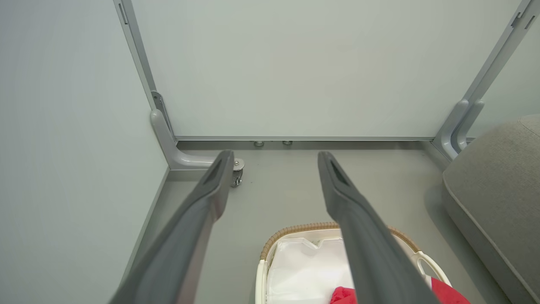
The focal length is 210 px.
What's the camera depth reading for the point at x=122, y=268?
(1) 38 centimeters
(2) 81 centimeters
1

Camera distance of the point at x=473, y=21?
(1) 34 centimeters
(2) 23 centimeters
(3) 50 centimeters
3

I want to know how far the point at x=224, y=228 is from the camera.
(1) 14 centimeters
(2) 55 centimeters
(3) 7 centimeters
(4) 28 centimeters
2

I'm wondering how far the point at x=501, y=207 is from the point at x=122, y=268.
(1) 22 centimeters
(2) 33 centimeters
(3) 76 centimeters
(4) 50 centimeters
3

